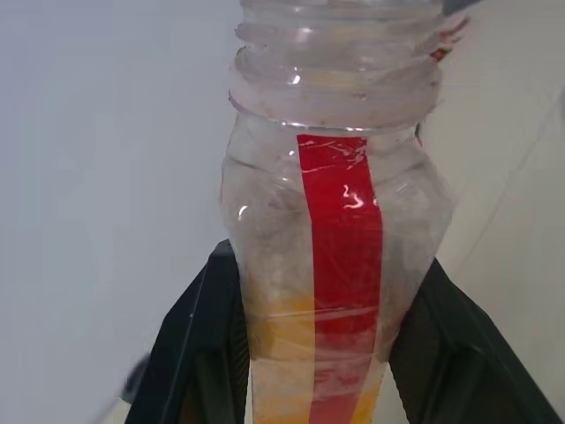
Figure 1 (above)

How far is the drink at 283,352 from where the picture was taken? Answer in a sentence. The range from the camera to the drink at 283,352 is 71 millimeters.
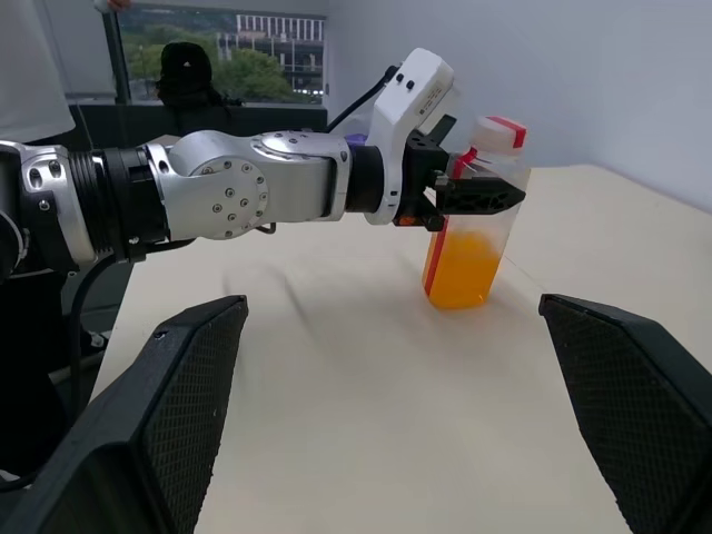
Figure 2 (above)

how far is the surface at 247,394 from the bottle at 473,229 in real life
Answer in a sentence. The estimated distance from the surface at 247,394 to the bottle at 473,229 is 205 millimeters.
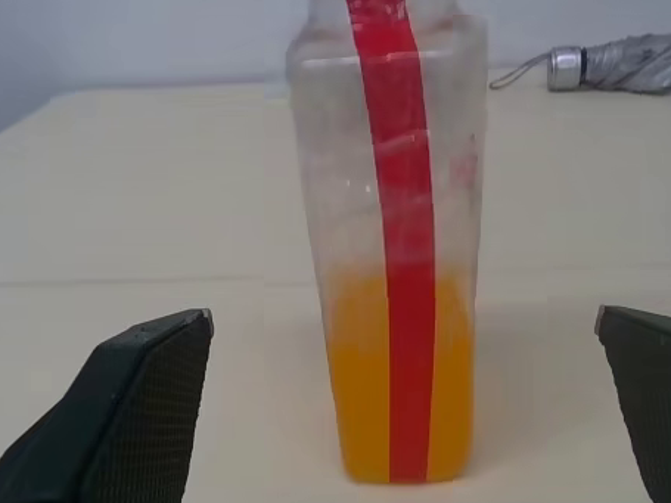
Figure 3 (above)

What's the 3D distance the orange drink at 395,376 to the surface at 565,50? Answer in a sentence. The vector from the orange drink at 395,376 to the surface at 565,50 has a length of 442 millimeters.
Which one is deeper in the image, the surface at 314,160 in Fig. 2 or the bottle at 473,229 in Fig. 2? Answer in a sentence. When the bottle at 473,229 in Fig. 2 and the surface at 314,160 in Fig. 2 are compared by camera distance, the farther is the bottle at 473,229 in Fig. 2.
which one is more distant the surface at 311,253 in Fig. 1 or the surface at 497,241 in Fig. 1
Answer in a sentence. Depth comparison of the surface at 311,253 in Fig. 1 and the surface at 497,241 in Fig. 1: the farther is the surface at 497,241 in Fig. 1.
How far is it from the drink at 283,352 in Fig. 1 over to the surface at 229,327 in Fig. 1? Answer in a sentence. Measured point to point, the drink at 283,352 in Fig. 1 and the surface at 229,327 in Fig. 1 are 16 millimeters apart.
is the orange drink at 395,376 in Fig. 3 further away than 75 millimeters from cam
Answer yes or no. Yes.
